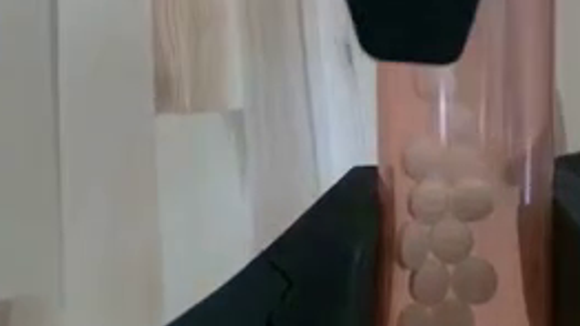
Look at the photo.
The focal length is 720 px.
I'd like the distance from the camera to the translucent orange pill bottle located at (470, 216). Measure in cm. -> 8.7
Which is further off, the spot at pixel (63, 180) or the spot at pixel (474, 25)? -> spot at pixel (63, 180)
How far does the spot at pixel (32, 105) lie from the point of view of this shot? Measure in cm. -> 35.1
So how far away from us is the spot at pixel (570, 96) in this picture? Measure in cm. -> 35.9
